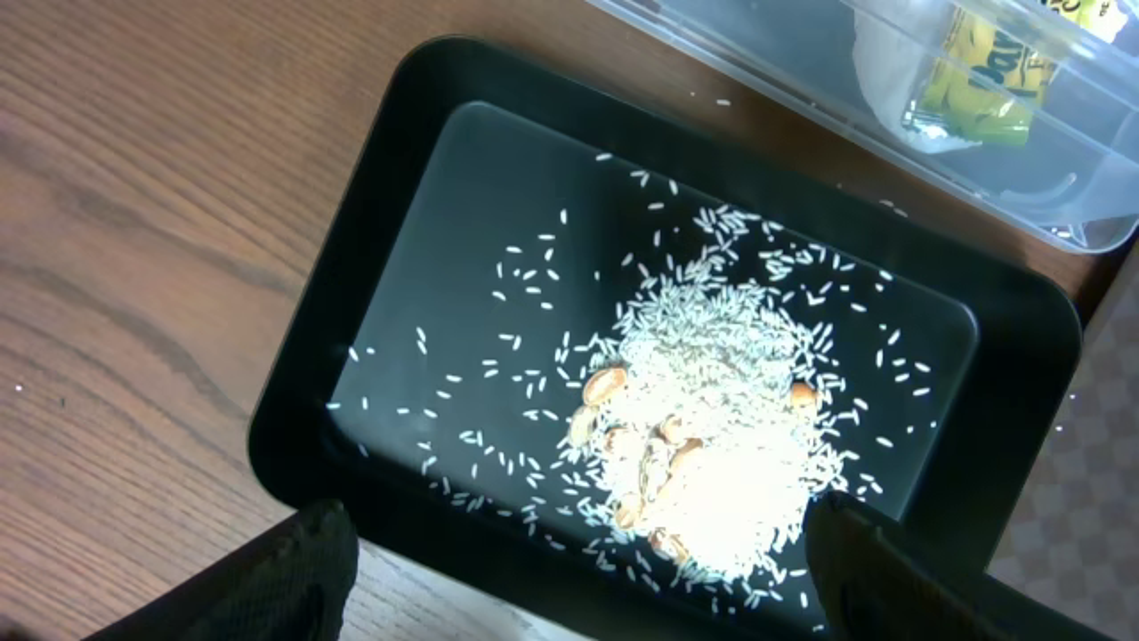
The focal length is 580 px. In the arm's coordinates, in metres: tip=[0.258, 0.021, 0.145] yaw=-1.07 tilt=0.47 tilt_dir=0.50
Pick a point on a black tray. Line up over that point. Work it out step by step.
Black tray: pixel (492, 130)
Where the gripper would land: (570, 403)
Gap right in the picture ~ -0.035 m
Gap up in the picture ~ 0.117 m
Picture right, in the arm's axes = (cos(yaw), sin(yaw)) = (cos(-1.07), sin(-1.07)) = (0.480, -0.877)
Picture up, in the arm's axes = (-sin(yaw), cos(yaw)) = (0.877, 0.480)
Move = gap right * picture right + gap up * picture up = -0.035 * (0.480, -0.877) + 0.117 * (0.877, 0.480) = (0.086, 0.087) m
Target = tip + move = (0.258, 0.021) + (0.086, 0.087) = (0.344, 0.108) m
Distance to move = sqrt(0.086**2 + 0.087**2) = 0.122 m
Already lined up (within 0.02 m)? 0.122 >= 0.02, so no
